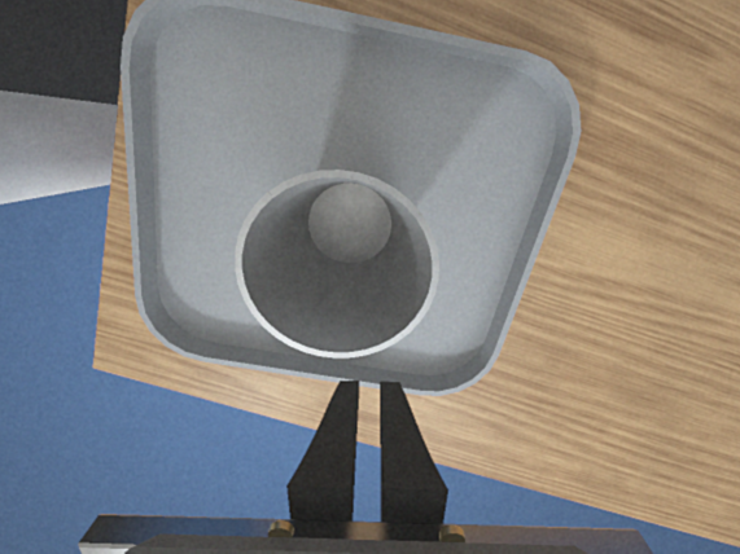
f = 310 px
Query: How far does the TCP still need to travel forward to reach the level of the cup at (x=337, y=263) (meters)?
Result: It's 0.113 m.
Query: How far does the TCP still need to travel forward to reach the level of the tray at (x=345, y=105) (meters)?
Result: It's 0.122 m.
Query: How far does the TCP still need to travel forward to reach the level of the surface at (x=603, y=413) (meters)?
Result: It's 0.122 m.
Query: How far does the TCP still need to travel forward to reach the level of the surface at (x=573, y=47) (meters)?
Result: It's 0.126 m.
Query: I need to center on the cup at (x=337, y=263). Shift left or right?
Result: I'd say left.
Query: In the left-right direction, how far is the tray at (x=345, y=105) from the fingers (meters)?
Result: Approximately 0.017 m to the left.
